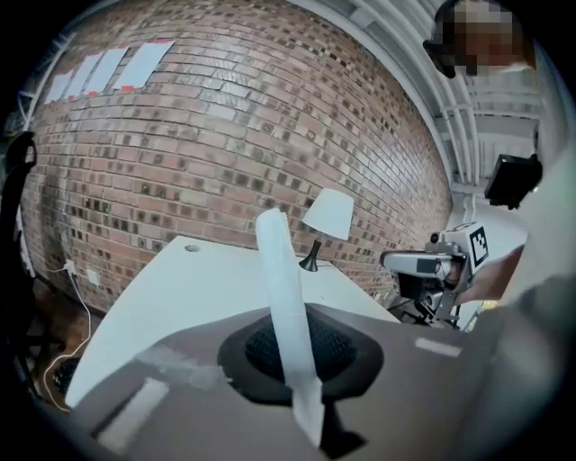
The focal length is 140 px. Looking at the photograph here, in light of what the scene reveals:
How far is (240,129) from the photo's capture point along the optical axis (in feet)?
1.45

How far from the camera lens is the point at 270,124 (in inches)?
18.68

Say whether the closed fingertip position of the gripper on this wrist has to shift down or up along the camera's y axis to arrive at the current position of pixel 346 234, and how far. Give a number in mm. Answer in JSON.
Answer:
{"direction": "up", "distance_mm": 57}

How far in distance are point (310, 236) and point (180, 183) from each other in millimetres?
643

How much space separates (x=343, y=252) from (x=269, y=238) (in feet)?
2.77

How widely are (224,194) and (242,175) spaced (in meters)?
0.11

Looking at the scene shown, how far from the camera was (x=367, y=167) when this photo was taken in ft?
2.32

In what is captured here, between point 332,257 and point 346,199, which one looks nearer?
point 346,199

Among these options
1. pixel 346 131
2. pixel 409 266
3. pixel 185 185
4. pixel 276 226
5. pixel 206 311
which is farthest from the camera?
pixel 346 131

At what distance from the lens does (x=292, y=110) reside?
1.569 feet

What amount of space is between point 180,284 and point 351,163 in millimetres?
881

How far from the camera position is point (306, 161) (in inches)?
22.84

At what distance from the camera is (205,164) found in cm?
44.3

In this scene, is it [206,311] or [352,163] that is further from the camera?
[352,163]

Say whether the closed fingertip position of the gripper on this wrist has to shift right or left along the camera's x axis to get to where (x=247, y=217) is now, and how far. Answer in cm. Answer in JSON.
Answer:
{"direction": "left", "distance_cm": 20.3}

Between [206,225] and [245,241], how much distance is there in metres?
0.18

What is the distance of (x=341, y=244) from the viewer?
82.3cm

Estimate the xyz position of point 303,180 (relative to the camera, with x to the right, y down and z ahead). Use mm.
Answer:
(54, -255, 605)

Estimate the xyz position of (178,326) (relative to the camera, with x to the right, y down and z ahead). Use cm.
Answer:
(-20.4, 16.4, 17.5)

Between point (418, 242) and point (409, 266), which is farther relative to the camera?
point (418, 242)

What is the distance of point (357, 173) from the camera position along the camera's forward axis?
27.41 inches

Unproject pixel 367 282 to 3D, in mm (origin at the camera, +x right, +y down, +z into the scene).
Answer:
(682, 424, 1107)

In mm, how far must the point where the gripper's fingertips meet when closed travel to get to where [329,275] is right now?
548

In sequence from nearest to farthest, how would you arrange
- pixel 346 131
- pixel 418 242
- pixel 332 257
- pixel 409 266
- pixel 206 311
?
1. pixel 409 266
2. pixel 206 311
3. pixel 346 131
4. pixel 332 257
5. pixel 418 242

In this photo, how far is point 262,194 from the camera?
56.1 cm

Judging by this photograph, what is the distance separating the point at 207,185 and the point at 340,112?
2.414 ft

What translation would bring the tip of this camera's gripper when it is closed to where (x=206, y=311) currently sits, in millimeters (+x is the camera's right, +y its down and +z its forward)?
(-187, 105, 126)
